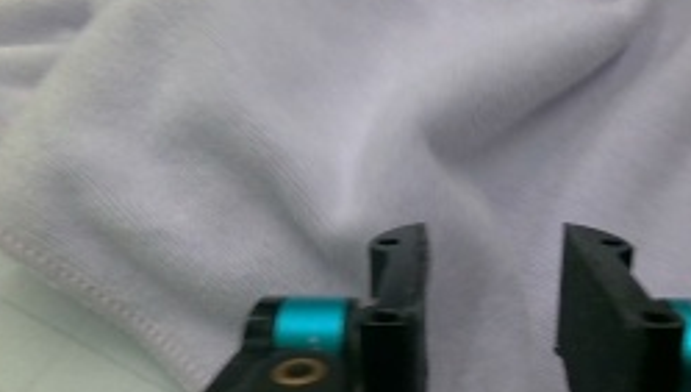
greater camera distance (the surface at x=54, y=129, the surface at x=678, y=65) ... The surface at x=678, y=65.
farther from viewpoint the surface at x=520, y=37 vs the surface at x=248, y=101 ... The surface at x=520, y=37.
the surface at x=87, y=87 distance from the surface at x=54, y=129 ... 1.5cm.
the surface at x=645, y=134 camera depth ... 16.8cm.
